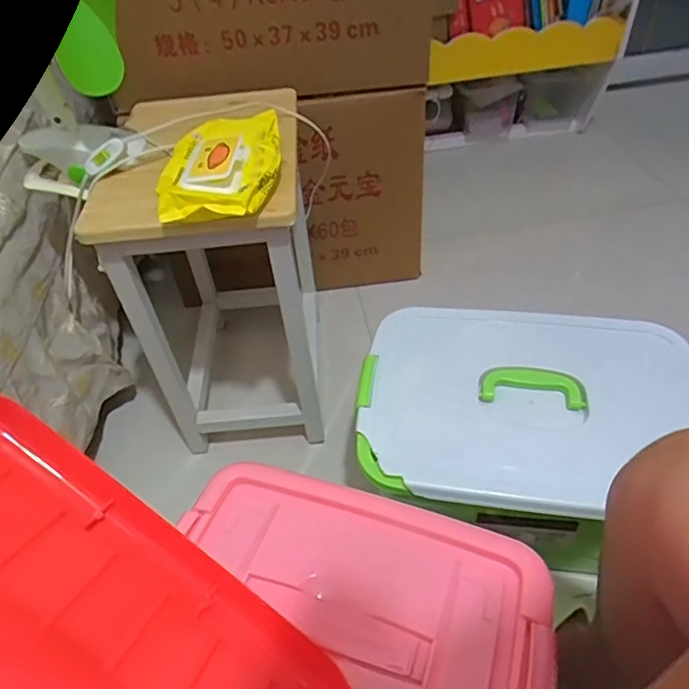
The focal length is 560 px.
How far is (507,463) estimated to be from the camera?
0.63 m

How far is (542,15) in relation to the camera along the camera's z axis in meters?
1.54

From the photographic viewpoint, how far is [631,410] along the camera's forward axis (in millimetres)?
699

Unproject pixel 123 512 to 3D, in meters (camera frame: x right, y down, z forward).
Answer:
(-0.117, 0.089, 0.297)

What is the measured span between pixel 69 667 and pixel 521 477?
48.2 cm

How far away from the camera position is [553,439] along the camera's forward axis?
65.3 cm

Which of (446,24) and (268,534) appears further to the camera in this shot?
(446,24)

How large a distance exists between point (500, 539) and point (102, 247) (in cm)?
51.7

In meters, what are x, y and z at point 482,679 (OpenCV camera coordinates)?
(0.081, 0.196, 0.330)

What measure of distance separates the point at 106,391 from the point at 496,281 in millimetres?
898

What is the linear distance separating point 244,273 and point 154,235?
0.46 meters

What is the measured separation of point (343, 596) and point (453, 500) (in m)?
0.26

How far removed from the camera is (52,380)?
77.5 cm

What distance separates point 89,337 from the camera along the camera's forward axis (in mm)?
867

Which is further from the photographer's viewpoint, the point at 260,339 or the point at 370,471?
the point at 260,339

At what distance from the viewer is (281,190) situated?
63.9 centimetres

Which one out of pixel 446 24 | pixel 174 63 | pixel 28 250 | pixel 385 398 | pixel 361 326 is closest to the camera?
pixel 385 398

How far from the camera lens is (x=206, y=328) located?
3.586 ft

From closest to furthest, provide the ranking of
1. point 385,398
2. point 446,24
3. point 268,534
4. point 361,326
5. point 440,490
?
point 268,534 < point 440,490 < point 385,398 < point 361,326 < point 446,24

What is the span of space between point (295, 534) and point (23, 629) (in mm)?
194

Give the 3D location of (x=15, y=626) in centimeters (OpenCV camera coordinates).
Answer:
(-13.6, 11.7, 23.2)

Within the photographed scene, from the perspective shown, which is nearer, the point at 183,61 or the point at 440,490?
the point at 440,490

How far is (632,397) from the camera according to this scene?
0.71 m
